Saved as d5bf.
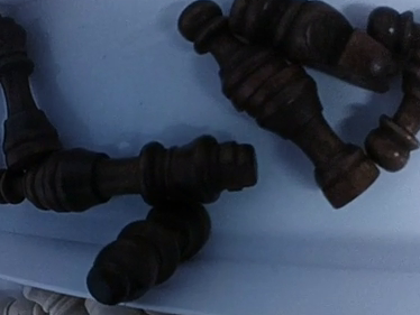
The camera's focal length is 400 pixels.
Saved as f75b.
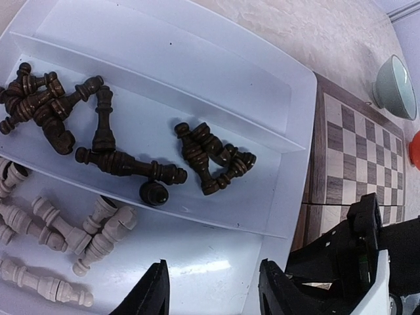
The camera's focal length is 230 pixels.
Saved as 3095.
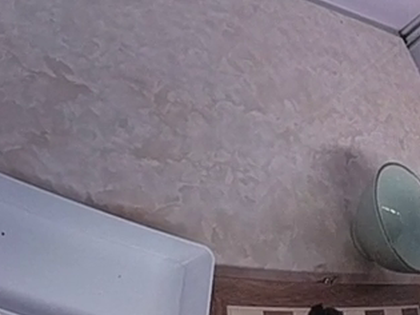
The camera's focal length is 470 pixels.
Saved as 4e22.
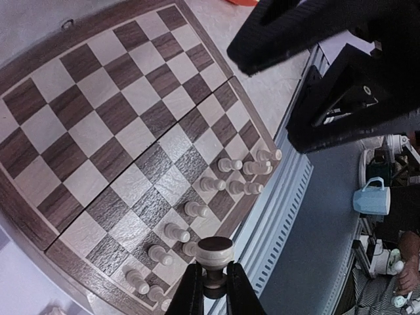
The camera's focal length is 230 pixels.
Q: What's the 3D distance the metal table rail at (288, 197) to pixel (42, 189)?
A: about 36.1 cm
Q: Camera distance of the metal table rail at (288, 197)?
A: about 38.5 cm
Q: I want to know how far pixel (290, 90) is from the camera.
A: about 42.2 cm
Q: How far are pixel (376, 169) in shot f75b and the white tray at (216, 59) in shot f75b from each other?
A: about 25.9 cm
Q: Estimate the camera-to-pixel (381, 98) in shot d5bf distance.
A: about 8.9 cm
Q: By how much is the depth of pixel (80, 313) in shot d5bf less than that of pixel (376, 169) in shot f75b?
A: 16.1 cm
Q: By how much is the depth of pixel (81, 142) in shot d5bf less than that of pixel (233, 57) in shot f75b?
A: 9.9 cm
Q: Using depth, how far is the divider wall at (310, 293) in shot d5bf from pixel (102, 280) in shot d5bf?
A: about 4.5 cm
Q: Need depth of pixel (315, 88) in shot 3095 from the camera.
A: about 57.2 cm
